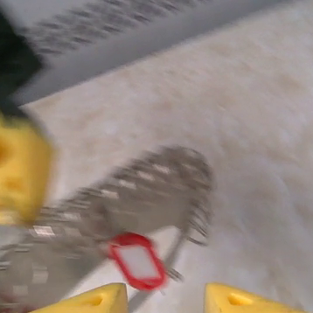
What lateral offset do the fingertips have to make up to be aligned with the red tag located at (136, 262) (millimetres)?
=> left 14 mm
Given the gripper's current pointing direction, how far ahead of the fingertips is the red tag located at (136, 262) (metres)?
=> roughly 0.066 m
